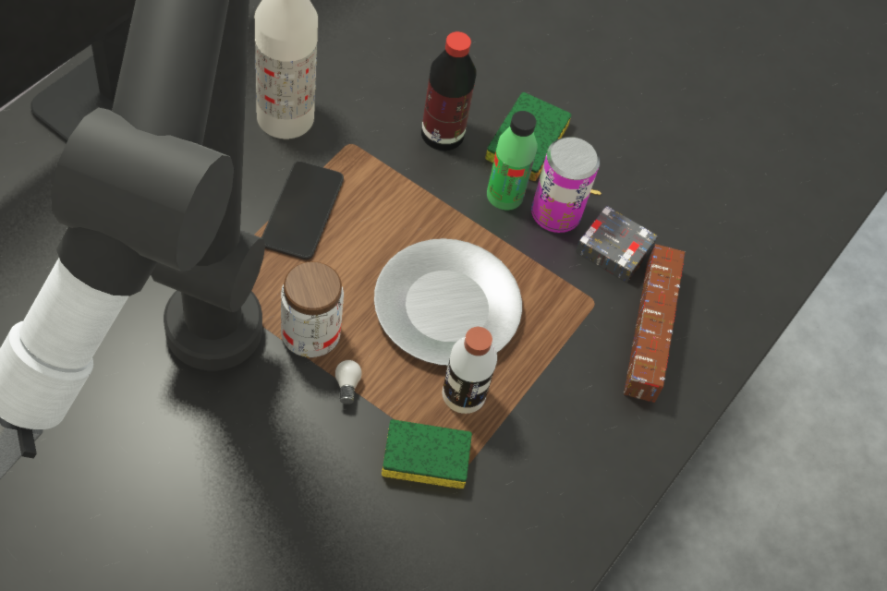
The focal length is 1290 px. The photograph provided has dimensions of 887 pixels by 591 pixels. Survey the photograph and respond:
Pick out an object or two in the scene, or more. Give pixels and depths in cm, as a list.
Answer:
- jar (311,309): 143.8 cm
- sponge (427,453): 145.2 cm

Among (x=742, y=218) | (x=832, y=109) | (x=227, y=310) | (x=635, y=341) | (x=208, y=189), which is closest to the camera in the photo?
(x=208, y=189)

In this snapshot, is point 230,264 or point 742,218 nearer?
point 230,264

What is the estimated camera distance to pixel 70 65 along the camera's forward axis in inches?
67.90

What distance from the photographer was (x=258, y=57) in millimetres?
1594

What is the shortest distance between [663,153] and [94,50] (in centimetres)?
75.9

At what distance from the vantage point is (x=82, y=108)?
1676 millimetres

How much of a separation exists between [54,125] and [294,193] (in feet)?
1.059

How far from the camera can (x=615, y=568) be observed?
7.120 feet

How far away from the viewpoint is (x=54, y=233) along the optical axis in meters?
1.583

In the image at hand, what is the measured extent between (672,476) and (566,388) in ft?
0.527

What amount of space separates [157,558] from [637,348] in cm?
60.0

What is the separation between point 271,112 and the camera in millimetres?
1658

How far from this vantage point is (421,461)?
1447 millimetres

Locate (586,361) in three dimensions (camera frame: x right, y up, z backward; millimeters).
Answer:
(174, -80, -1569)

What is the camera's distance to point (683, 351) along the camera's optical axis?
159.2cm

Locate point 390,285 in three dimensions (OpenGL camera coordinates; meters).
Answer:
(-0.065, 0.012, -1.581)

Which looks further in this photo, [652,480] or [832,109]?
[832,109]
